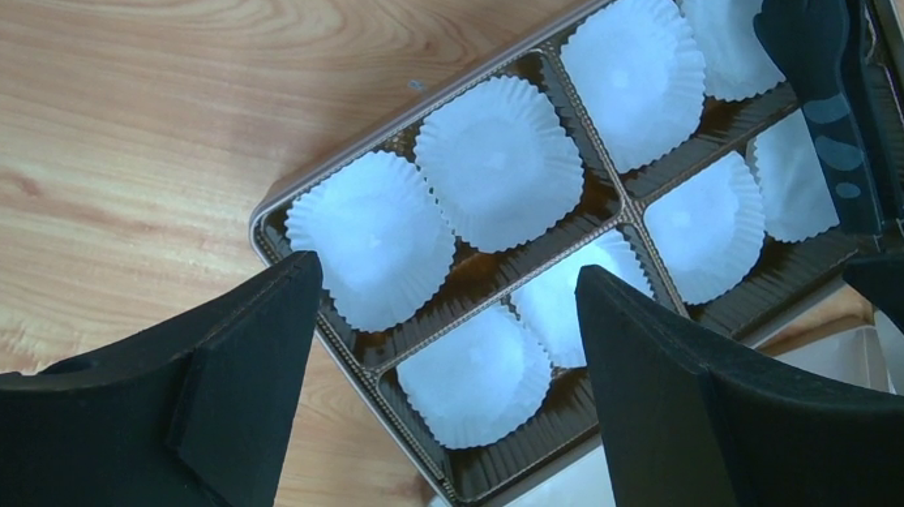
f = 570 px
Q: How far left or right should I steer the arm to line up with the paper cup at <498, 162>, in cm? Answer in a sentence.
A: The left/right displacement of the paper cup at <498, 162> relative to the tool tip is 2.5 cm to the right.
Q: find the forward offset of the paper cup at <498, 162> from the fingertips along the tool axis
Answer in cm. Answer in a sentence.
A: The approach-axis offset between the TCP and the paper cup at <498, 162> is 13.3 cm.
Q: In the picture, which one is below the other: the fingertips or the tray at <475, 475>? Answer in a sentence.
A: In the picture, the tray at <475, 475> is below the fingertips.
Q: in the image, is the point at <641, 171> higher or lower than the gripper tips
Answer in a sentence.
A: The point at <641, 171> is higher in the image.
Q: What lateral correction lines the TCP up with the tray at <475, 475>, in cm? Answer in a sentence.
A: The side offset from the fingertips to the tray works out to 1.5 cm to the right.
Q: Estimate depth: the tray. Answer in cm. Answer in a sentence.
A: From the lens, the tray is about 31.3 cm away.
